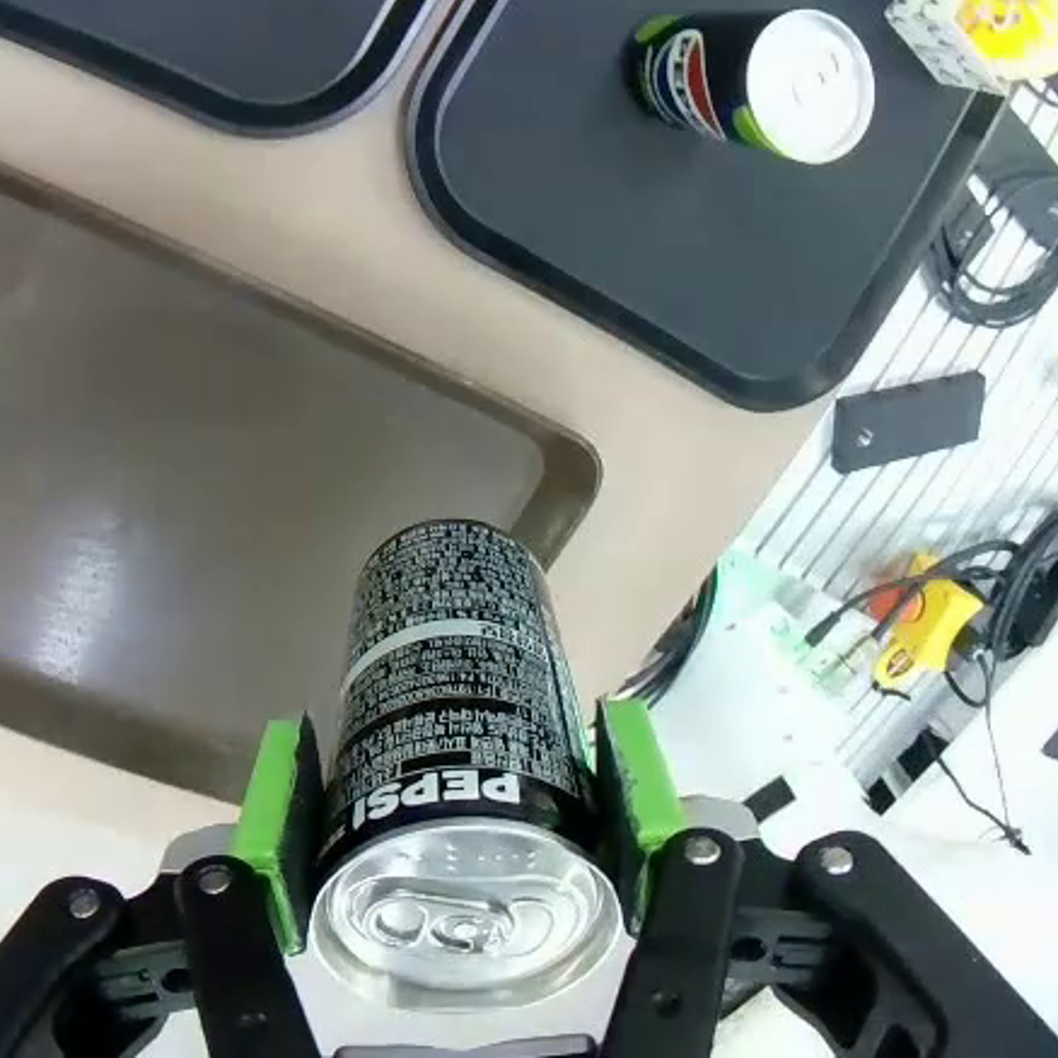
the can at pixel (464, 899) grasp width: 41 mm
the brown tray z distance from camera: 427 mm
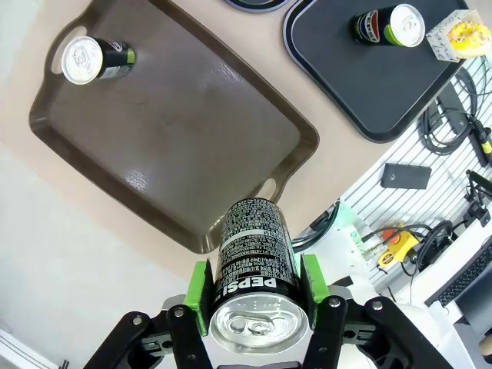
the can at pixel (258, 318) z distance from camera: 119 mm
